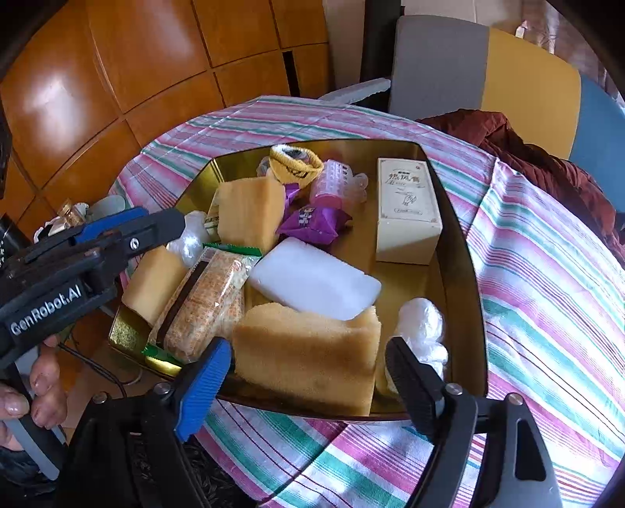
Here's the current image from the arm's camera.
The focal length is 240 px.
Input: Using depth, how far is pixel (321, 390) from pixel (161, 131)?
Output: 94.5 centimetres
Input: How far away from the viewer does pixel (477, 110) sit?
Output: 35.8 centimetres
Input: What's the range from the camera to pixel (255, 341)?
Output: 11.8 centimetres
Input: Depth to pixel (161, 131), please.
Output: 63.9 centimetres
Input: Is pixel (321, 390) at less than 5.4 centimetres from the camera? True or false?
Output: false
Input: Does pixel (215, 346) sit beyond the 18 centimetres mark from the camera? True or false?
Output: false
